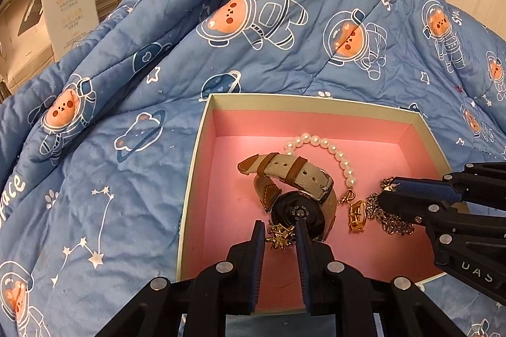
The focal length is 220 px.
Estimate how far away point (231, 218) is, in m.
0.153
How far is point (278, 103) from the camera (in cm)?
17.2
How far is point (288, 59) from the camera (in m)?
0.221
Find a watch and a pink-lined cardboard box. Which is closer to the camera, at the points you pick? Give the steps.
Watch: pixel (312, 189), depth ~ 11.3 cm
Pink-lined cardboard box: pixel (383, 141), depth ~ 21.8 cm
Comparison: 11.3 < 21.8
Answer: watch
